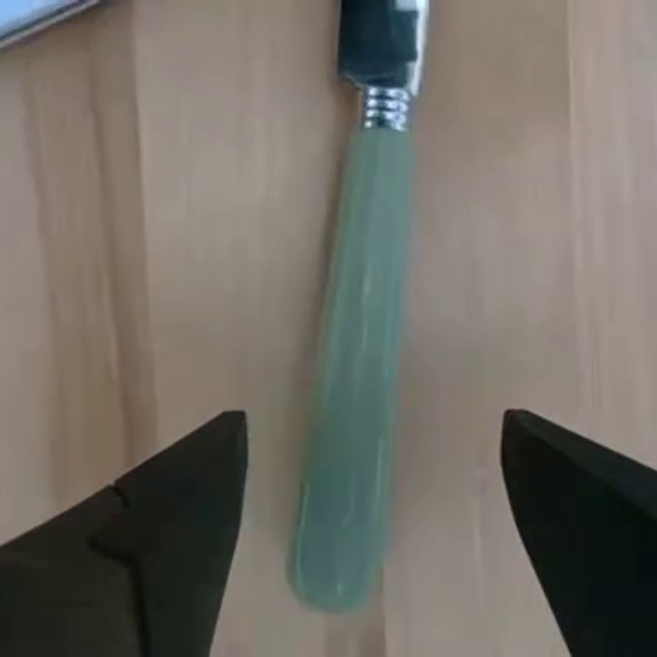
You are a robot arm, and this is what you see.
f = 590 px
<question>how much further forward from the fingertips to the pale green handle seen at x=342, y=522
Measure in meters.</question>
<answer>0.009m.</answer>
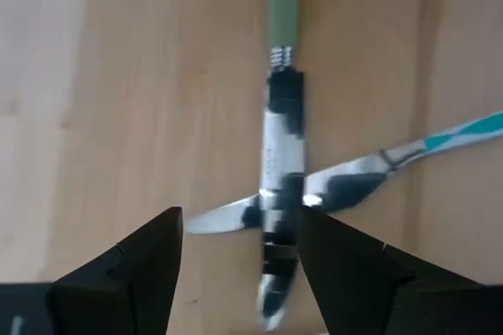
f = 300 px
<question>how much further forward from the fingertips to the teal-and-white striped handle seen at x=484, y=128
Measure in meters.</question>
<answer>0.017m.</answer>
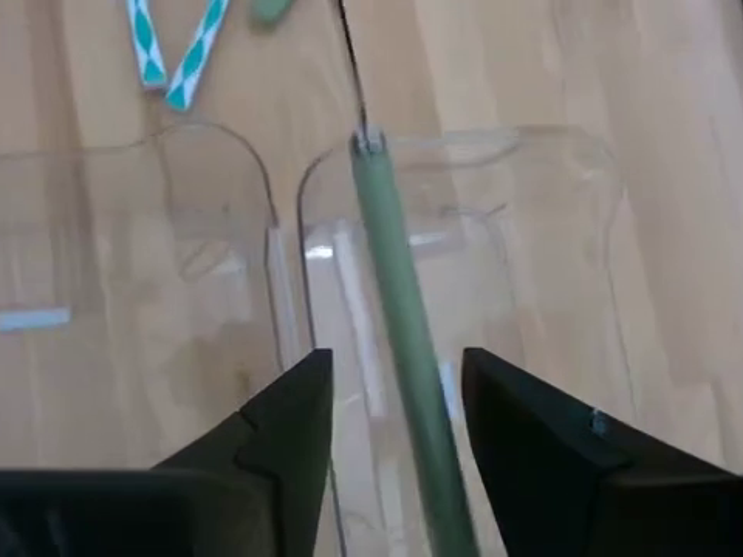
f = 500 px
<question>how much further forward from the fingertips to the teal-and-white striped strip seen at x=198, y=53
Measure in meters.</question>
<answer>0.249m.</answer>
